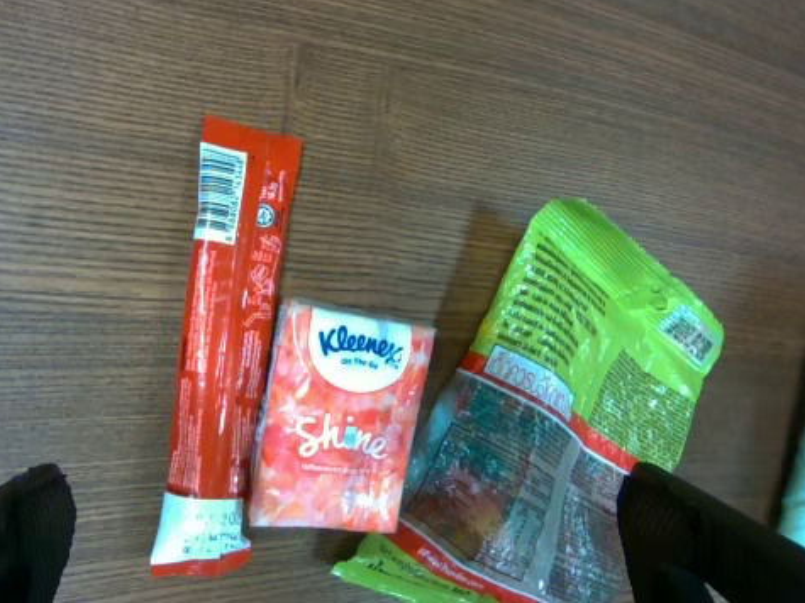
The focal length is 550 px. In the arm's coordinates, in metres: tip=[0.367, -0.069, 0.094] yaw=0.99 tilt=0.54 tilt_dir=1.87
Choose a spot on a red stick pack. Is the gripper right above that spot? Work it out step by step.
Red stick pack: pixel (229, 332)
Going straight down, the gripper lands at: (245, 386)
Gap right in the image ≈ -0.004 m
Gap up in the image ≈ 0.018 m
Image right, in the arm's axes = (cos(yaw), sin(yaw)) = (cos(0.99), sin(0.99)) = (0.549, 0.836)
Image up, in the arm's axes = (-sin(yaw), cos(yaw)) = (-0.836, 0.549)
Move = gap right * image right + gap up * image up = -0.004 * (0.549, 0.836) + 0.018 * (-0.836, 0.549) = (-0.017, 0.007) m
Goal = tip + move = (0.367, -0.069) + (-0.017, 0.007) = (0.350, -0.062) m
Length of the move = sqrt((-0.017)^2 + 0.007^2) = 0.018 m
Lined up (within 0.02 m)? 0.018 < 0.02, so yes
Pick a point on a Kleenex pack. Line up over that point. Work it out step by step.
Kleenex pack: pixel (346, 417)
Going straight down, the gripper lands at: (245, 386)
Gap right in the image ≈ 0.031 m
Gap up in the image ≈ -0.009 m
Image right, in the arm's axes = (cos(yaw), sin(yaw)) = (cos(0.99), sin(0.99)) = (0.549, 0.836)
Image up, in the arm's axes = (-sin(yaw), cos(yaw)) = (-0.836, 0.549)
Move = gap right * image right + gap up * image up = 0.031 * (0.549, 0.836) + (-0.009) * (-0.836, 0.549) = (0.025, 0.021) m
Goal = tip + move = (0.367, -0.069) + (0.025, 0.021) = (0.392, -0.048) m
Length of the move = sqrt(0.025^2 + 0.021^2) = 0.033 m
Lined up before the move (within 0.02 m)? 0.033 >= 0.02, so no
